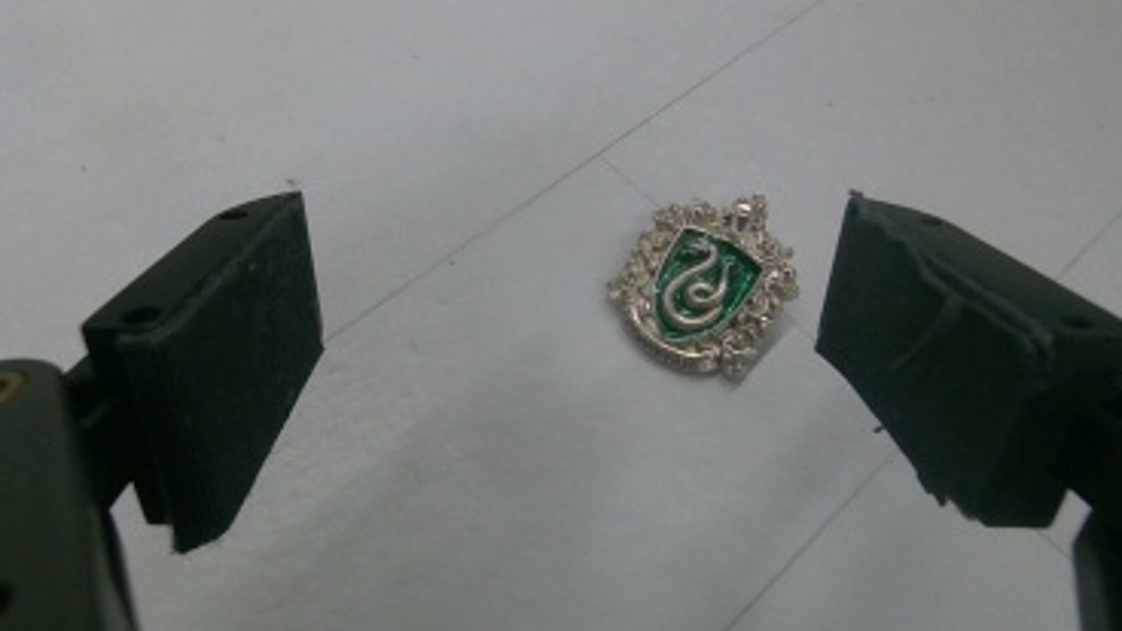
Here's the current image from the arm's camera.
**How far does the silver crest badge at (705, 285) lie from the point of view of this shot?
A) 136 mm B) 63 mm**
A)

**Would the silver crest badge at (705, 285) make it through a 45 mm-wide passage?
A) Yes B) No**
A)

